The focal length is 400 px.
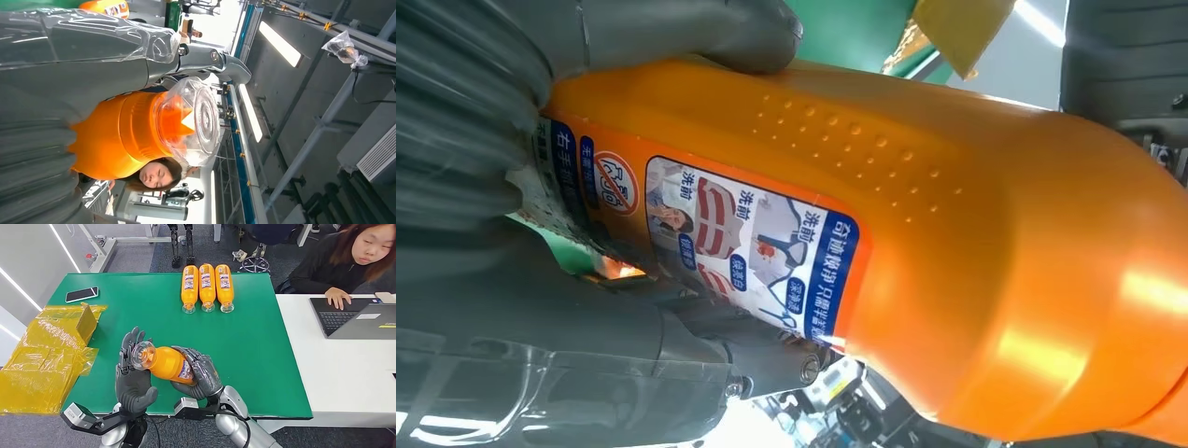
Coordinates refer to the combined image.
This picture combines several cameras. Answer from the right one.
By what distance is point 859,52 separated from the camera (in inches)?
21.54

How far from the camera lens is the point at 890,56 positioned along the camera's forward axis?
23.99 inches

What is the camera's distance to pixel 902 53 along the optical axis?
62.8 cm

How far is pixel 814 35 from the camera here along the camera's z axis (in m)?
0.458

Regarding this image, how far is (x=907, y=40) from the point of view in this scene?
0.602 m

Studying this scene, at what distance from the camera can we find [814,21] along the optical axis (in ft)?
1.435
